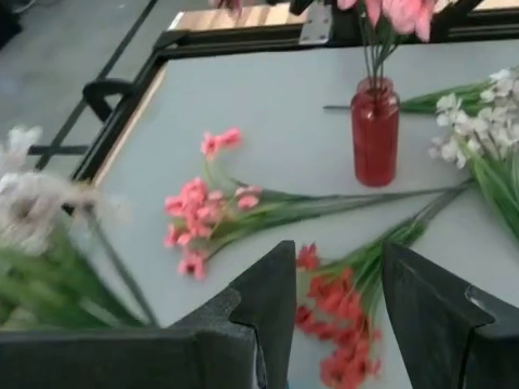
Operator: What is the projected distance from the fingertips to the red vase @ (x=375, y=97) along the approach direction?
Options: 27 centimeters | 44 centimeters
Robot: 27 centimeters
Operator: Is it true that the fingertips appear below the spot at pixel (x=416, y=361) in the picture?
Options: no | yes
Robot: no
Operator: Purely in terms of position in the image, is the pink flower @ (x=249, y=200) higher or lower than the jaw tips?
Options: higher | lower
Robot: higher
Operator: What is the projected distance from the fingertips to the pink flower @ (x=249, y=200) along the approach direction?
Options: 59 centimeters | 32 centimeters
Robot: 32 centimeters
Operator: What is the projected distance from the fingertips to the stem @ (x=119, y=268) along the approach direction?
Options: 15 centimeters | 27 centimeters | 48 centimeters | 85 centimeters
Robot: 27 centimeters
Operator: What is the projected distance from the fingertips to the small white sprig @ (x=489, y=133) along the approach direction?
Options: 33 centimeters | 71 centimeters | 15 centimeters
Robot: 33 centimeters
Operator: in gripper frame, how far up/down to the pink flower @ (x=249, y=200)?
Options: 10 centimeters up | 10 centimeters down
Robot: 10 centimeters down
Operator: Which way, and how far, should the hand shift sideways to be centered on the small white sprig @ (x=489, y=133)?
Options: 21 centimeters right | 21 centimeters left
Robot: 21 centimeters right
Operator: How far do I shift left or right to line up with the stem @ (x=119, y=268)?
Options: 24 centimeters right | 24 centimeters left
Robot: 24 centimeters left
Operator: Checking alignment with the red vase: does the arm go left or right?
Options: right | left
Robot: right
